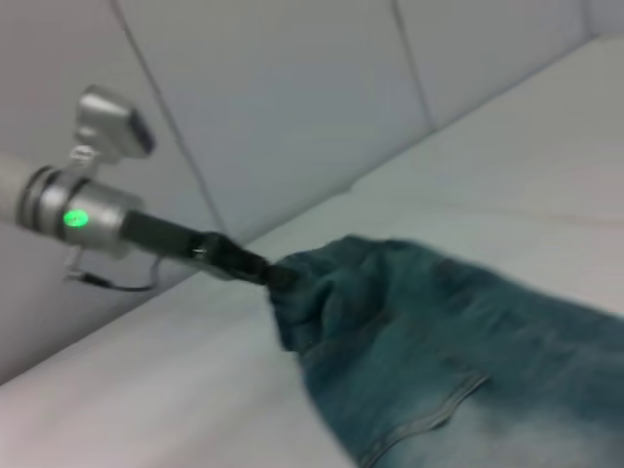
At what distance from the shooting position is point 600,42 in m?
1.055

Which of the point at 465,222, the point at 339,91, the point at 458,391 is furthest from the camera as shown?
the point at 339,91

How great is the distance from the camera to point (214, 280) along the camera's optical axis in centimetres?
80.5

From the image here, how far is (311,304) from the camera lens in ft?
1.603

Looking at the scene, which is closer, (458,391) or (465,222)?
(458,391)

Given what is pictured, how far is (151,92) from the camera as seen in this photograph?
76.5cm

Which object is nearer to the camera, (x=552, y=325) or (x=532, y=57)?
(x=552, y=325)

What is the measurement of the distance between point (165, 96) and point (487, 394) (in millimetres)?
575

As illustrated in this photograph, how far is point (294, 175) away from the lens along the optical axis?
34.50 inches

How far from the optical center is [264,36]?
81.5 centimetres

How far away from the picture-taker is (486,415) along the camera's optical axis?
1.184 feet

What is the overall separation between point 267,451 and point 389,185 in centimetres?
49.9

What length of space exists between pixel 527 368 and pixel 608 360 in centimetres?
4.7

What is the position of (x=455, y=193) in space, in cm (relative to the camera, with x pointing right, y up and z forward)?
(17.0, 5.2, 73.0)

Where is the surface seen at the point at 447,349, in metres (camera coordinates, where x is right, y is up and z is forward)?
(0.094, -0.083, 0.432)

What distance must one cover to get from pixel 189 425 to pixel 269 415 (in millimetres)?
79

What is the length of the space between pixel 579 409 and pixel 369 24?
26.80 inches

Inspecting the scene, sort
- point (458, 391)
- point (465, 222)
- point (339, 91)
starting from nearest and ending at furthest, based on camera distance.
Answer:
point (458, 391)
point (465, 222)
point (339, 91)

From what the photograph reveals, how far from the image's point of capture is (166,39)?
2.496 ft

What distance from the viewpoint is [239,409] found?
49.4 centimetres

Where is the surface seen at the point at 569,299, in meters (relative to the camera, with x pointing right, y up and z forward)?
(0.188, -0.048, 0.445)

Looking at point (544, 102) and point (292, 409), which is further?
point (544, 102)

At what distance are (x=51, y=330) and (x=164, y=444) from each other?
36.4 centimetres
